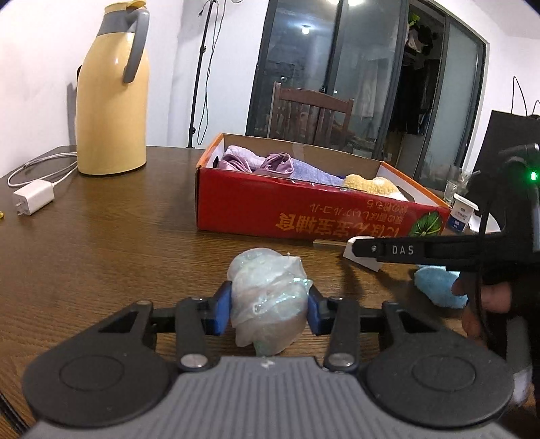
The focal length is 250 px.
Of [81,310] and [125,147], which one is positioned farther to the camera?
[125,147]

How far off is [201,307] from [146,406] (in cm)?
6.1

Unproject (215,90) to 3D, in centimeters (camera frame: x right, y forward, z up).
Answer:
(-38.3, 160.1, 97.4)

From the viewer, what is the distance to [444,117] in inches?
74.16

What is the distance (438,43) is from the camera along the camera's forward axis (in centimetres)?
182.1

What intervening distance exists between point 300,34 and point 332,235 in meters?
1.977

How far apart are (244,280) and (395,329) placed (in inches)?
3.38

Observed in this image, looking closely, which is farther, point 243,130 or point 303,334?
point 243,130

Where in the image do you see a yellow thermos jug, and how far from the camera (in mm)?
(111, 91), 293 mm

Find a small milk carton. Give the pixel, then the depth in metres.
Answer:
(462, 214), 0.403 metres

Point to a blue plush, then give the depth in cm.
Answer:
(439, 283), 20.6 cm

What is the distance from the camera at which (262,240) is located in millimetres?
271

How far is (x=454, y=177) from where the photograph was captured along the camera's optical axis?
57.4 centimetres

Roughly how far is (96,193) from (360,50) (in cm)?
218.3

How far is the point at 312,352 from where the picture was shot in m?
0.155

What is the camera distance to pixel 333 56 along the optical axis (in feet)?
5.297

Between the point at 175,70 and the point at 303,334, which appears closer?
the point at 303,334

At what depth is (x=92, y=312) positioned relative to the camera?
145 millimetres

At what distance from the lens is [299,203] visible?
25.4 cm

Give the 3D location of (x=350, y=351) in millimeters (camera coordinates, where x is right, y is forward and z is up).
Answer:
(24, 63, -36)
